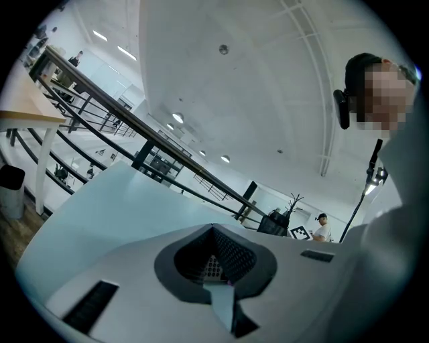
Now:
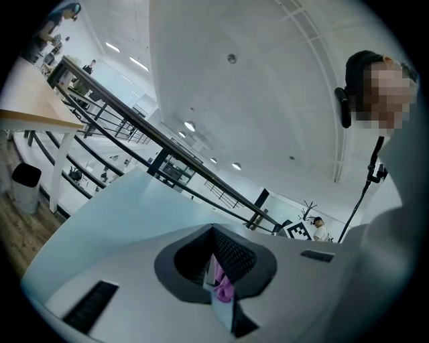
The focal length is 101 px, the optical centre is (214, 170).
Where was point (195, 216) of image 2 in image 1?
[185, 211]
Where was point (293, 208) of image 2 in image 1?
[280, 200]
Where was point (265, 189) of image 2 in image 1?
[253, 182]
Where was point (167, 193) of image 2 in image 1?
[155, 188]
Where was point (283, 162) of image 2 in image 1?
[271, 155]
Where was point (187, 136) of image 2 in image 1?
[175, 128]
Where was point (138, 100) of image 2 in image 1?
[124, 91]
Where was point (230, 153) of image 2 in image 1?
[219, 145]
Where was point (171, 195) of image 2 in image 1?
[159, 191]
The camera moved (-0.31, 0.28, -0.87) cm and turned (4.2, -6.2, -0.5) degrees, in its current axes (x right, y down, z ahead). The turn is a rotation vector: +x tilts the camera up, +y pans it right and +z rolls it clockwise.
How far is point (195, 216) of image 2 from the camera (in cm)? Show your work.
In image 1: (185, 211)
Lens distortion: small
Without the rotation = (185, 211) rotated by (-4.2, 6.2, 0.5) degrees = (195, 219)
Shift in y = 219 − 216 = 3 px, too small to triangulate
Estimated depth ≈ 52.3 cm
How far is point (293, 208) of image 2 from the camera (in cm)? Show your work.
In image 1: (280, 200)
Lens distortion: too large to triangulate
Estimated depth ≈ 358.0 cm
